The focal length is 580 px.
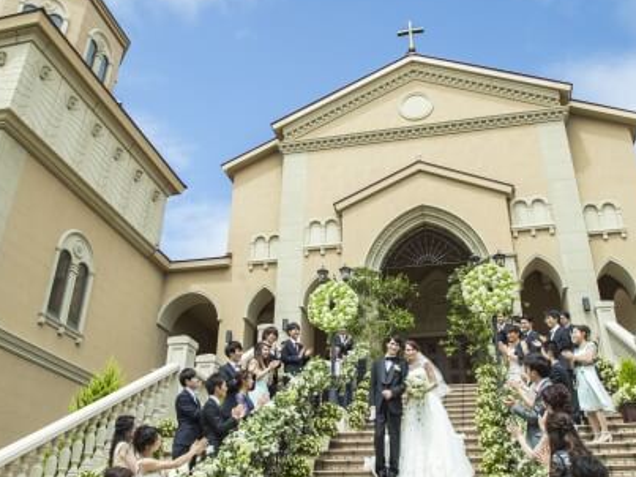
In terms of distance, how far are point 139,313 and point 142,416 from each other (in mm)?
9226

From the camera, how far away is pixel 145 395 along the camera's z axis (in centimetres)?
1020

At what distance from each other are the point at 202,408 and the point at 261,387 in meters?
2.88

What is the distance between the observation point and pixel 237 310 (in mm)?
19229

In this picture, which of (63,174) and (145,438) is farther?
(63,174)

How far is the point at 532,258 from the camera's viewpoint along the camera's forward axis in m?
16.6

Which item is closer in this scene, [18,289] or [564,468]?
[564,468]

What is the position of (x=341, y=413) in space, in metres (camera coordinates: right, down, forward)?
(0.41, 3.04, 10.22)

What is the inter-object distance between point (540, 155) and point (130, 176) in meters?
13.3

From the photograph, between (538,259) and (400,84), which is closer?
(538,259)

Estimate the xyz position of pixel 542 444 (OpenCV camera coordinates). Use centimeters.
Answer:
(181, 166, 474)

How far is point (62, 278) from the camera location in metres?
15.2

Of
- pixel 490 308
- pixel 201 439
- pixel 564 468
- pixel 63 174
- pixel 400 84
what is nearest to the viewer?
pixel 564 468

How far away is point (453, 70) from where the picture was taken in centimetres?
2005

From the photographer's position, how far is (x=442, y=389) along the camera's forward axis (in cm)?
851

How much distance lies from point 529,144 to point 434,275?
5.19 meters

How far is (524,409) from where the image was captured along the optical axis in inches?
284

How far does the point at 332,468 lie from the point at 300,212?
38.5 ft

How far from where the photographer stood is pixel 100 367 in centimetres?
1623

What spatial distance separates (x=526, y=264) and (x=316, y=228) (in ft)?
21.9

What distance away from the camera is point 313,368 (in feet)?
32.1

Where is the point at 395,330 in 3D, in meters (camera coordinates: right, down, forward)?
(2.07, 2.47, 15.59)

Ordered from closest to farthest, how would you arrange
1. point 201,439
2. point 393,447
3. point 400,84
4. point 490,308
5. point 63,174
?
1. point 201,439
2. point 393,447
3. point 490,308
4. point 63,174
5. point 400,84
